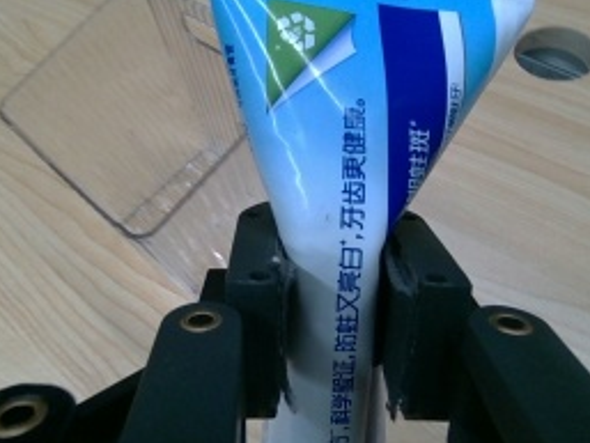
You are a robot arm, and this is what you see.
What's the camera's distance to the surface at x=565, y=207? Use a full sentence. Along the camera's viewing axis, the surface at x=565, y=207 is 26.4 cm out.
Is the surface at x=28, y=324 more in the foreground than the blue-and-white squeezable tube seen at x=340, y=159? no
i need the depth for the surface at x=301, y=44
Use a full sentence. Looking through the camera, the surface at x=301, y=44 is about 7.8 cm away.
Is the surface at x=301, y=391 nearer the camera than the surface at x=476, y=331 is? no
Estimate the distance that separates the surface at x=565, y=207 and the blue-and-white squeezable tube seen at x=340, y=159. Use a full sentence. The vector from the surface at x=565, y=207 to the blue-and-white squeezable tube seen at x=340, y=159 has a length of 22.7 cm.
